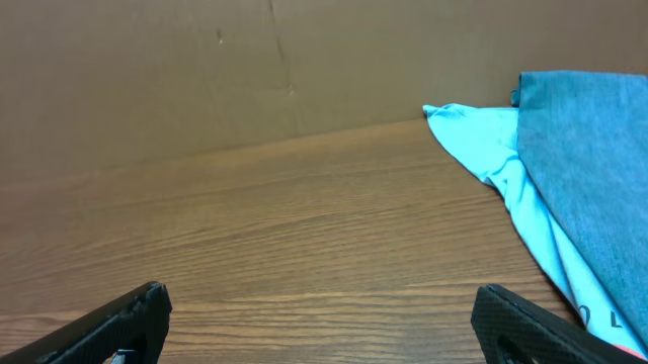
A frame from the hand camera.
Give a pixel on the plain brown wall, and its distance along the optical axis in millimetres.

(133, 82), 604 mm

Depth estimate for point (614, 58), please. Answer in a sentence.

That's 540 mm.

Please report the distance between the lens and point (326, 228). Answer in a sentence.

I'd estimate 392 mm.

